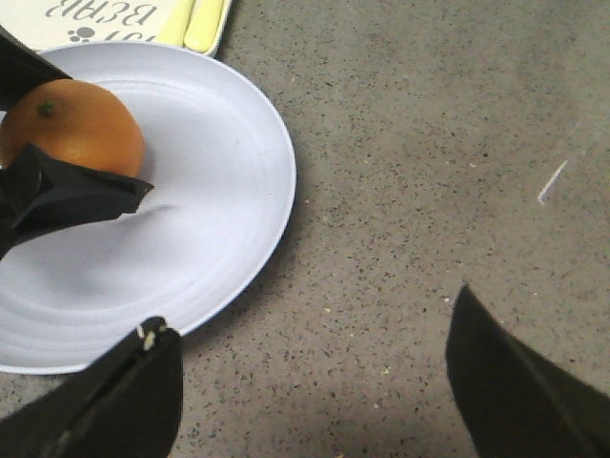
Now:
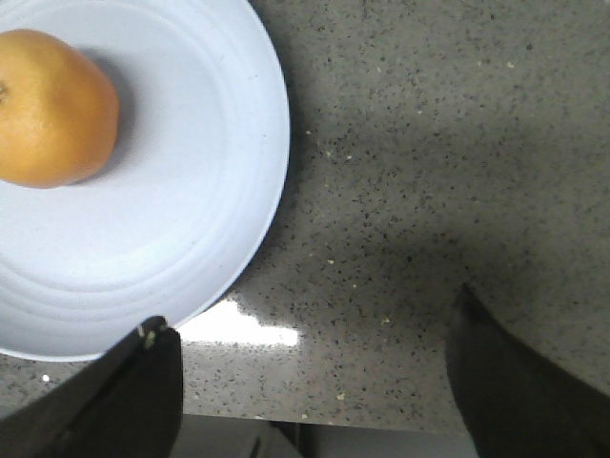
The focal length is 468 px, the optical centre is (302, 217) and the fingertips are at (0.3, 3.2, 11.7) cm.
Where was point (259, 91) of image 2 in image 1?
[268, 162]
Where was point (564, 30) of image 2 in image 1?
[511, 145]
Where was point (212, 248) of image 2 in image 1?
[210, 285]
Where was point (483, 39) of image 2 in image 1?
[448, 148]
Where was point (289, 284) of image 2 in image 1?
[284, 331]
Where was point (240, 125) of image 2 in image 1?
[248, 188]
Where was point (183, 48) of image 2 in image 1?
[205, 134]
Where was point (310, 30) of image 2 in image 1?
[309, 133]
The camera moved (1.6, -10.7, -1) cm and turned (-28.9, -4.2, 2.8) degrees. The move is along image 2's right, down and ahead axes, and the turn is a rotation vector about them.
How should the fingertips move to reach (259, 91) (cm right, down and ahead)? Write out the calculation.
In image 1: (268, 162)
Lens distortion: small
Without the rotation = (268, 162) rotated by (28.9, 4.2, -2.8) degrees = (290, -116)
Disparity in y = -116 - 91 = -207 px
Pixels from centre = -116 - 217 = -333 px
Depth = (focal length · move down - pixels from centre · move ahead) / disparity = (468 · (-10.7) - (-333) · (-1)) / (-207) = (-5007.6 - 333) / (-207) = -5340.6 / (-207) = 25.8 cm
Right of the camera = (x - centre x) · depth / focal length = (259 - 302) · 25.8 / 468 = -2.4 cm
Down from the camera = (y - centre y) · depth / focal length = (91 - 217) · 25.8 / 468 = -6.9 cm
Offset = (right, down, depth) - fingertips = (-2.4, -6.9, 25.8) - (0.3, 3.2, 11.7) = (-2.7, -10.1, 14.1) cm
Between the fingers? no
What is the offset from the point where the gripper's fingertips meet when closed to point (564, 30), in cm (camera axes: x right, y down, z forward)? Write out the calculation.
In image 1: (511, 145)
Lens distortion: small
Without the rotation = (511, 145) rotated by (28.9, 4.2, -2.8) degrees = (605, -171)
Disparity in y = -171 - 30 = -201 px
Pixels from centre = -171 - 217 = -388 px
Depth = (focal length · move down - pixels from centre · move ahead) / disparity = (468 · (-10.7) - (-388) · (-1)) / (-201) = (-5007.6 - 388) / (-201) = -5395.6 / (-201) = 26.8 cm
Right of the camera ≈ 14.8 cm
Down from the camera ≈ -10.7 cm
Offset = (right, down, depth) - fingertips = (14.8, -10.7, 26.8) - (0.3, 3.2, 11.7) = (14.5, -13.9, 15.1) cm
Between the fingers? no
